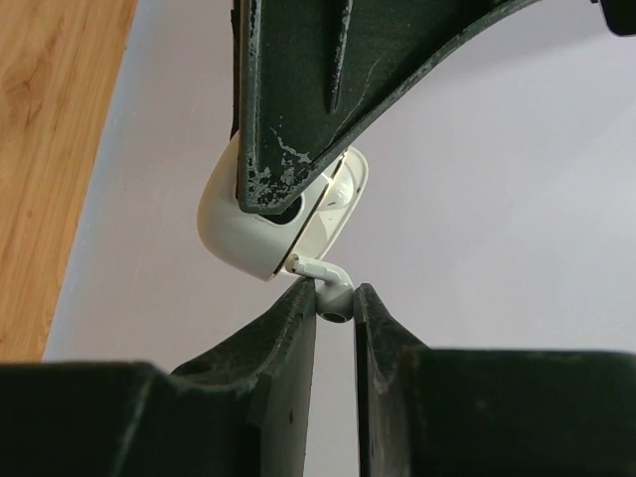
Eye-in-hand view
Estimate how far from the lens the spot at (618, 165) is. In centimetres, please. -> Around 62.9 centimetres.
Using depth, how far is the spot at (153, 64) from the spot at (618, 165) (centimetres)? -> They're about 72.4 centimetres apart.
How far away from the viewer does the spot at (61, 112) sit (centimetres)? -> Roughly 52.0 centimetres from the viewpoint.
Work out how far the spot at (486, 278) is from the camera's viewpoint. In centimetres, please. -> Roughly 62.6 centimetres from the viewpoint.
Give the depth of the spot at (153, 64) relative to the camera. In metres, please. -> About 0.637 metres.
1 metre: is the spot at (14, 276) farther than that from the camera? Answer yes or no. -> No
